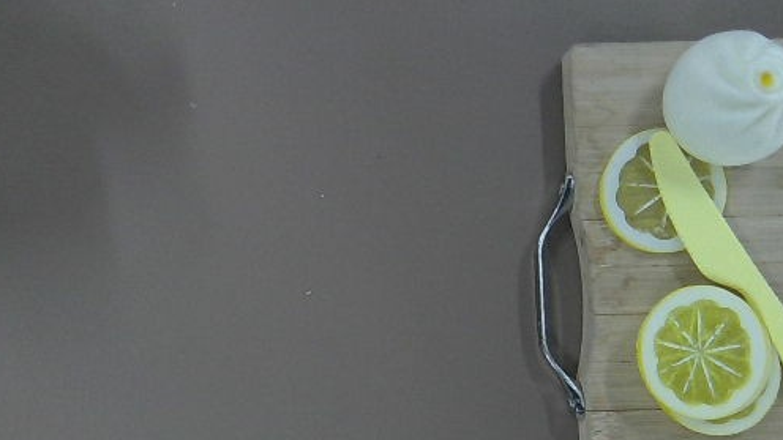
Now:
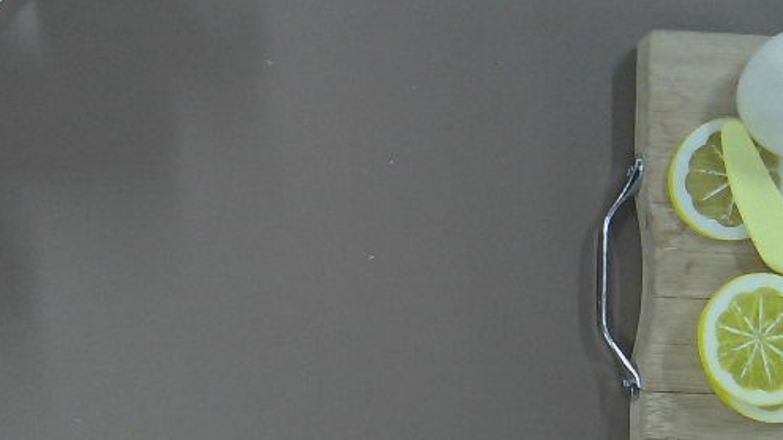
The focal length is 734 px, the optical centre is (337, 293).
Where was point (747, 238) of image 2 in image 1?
[683, 250]
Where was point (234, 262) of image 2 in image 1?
[172, 308]
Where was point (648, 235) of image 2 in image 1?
[584, 253]
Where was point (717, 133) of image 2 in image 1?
[645, 145]
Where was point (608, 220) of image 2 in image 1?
[542, 240]
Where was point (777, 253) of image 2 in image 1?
[714, 263]
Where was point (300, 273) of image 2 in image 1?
[238, 314]
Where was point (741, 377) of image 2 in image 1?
[683, 392]
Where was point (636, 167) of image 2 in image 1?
[567, 185]
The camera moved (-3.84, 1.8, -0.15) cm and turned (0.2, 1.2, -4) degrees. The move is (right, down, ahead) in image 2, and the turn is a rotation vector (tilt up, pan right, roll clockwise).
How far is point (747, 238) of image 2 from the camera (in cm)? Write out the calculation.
In image 1: (683, 250)
Lens distortion: small
Without the rotation = (683, 250) rotated by (-0.2, -1.2, 4) degrees = (666, 276)
Shift in x = 666 - 747 = -81 px
Pixels from centre = 666 - 337 = 329 px
Depth = (focal length * move right - pixels from centre * move ahead) / shift = (734 * (-3.84) - 329 * (-0.15)) / (-81) = (-2818.56 - (-49.35)) / (-81) = -2769.21 / (-81) = 34.2 cm
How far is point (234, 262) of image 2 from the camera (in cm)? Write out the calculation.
In image 1: (172, 308)
Lens distortion: small
Without the rotation = (172, 308) rotated by (-0.2, -1.2, 4) degrees = (155, 298)
Shift in x = 155 - 234 = -79 px
Pixels from centre = 155 - 337 = -182 px
Depth = (focal length * move right - pixels from centre * move ahead) / shift = (734 * (-3.84) - (-182) * (-0.15)) / (-79) = (-2818.56 - 27.3) / (-79) = -2845.86 / (-79) = 36.0 cm
